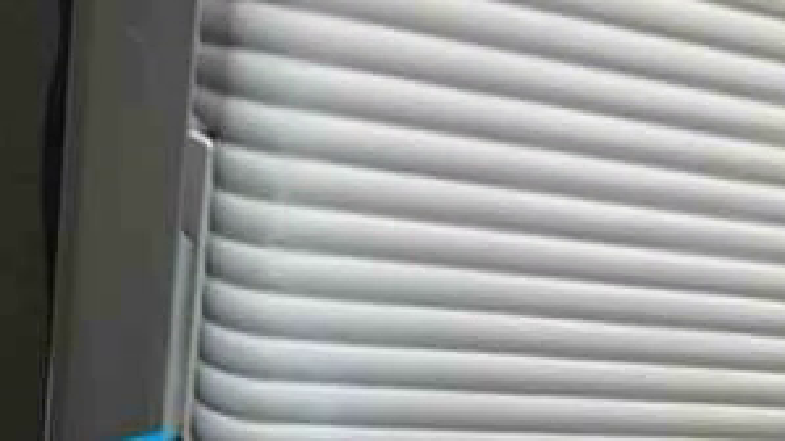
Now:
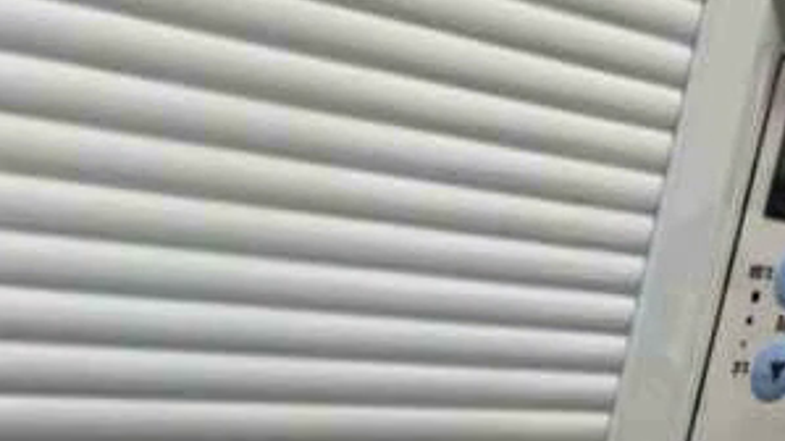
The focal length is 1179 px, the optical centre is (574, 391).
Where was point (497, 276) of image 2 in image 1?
[761, 99]
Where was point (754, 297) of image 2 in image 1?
out of view
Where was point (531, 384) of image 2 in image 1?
out of view
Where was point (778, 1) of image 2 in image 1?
out of view
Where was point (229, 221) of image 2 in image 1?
[540, 32]
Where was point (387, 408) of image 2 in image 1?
[662, 217]
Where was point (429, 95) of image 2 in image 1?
out of view
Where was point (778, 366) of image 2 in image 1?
out of view
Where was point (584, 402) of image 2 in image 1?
out of view
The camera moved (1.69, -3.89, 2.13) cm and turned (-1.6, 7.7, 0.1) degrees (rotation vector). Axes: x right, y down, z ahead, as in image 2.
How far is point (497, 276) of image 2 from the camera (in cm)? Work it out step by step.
Same point in image 1: (761, 99)
Lens distortion: small
Without the rotation = (761, 99) rotated by (1.6, -7.7, -0.1) degrees = (601, 67)
Parallax in y = 67 - 276 = -209 px
Pixels from centre = 67 - 391 = -324 px
Depth = (focal length * move down - pixels from centre * move ahead) / parallax = (1179 * (-3.89) - (-324) * 2.13) / (-209) = (-4586.31 - (-690.12)) / (-209) = -3896.19 / (-209) = 18.6 cm
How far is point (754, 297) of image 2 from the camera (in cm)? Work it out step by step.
Same point in image 1: out of view, so can't triangulate
Depth by eye ~ 22.1 cm
